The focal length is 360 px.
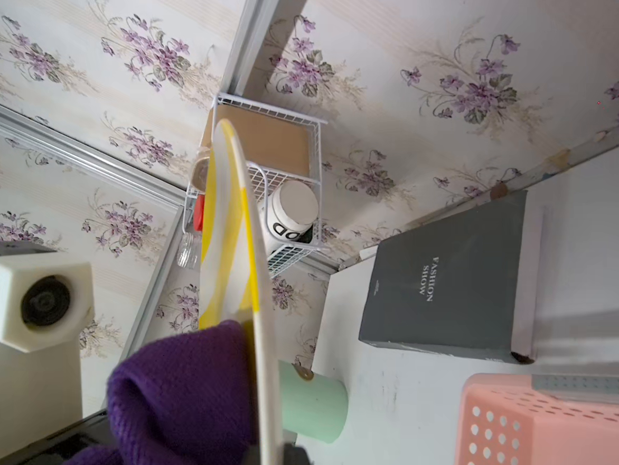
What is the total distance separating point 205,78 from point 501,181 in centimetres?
45.3

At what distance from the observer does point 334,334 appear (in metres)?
0.77

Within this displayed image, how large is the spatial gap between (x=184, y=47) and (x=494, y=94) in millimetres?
399

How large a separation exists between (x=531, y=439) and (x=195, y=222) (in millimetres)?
574

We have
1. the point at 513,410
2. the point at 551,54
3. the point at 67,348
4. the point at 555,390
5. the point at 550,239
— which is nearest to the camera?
the point at 67,348

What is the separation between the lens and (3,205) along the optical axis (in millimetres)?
649

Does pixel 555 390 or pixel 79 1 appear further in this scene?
pixel 79 1

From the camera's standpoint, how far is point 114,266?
2.355 feet

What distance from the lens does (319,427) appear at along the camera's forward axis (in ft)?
1.99

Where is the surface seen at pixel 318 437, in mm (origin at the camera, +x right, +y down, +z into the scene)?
(14, 345, 622)

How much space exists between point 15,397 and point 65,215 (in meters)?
0.71

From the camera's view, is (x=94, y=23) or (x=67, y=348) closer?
(x=67, y=348)

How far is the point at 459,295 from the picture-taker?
0.45 metres

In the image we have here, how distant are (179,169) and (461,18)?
0.56 meters

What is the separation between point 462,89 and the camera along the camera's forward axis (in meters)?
0.46

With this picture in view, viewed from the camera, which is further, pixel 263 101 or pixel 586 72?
pixel 263 101

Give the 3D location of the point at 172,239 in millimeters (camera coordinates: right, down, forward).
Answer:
(-308, 15, 764)

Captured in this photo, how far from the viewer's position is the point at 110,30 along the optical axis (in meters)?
0.49

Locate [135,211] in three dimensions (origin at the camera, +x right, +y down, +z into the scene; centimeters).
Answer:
(-39.4, -4.4, 76.7)

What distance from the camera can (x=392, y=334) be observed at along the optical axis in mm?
538

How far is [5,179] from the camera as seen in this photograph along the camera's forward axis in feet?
2.17

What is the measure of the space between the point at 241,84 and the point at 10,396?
0.41 m

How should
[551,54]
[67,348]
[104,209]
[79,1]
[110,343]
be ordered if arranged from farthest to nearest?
1. [104,209]
2. [110,343]
3. [79,1]
4. [551,54]
5. [67,348]
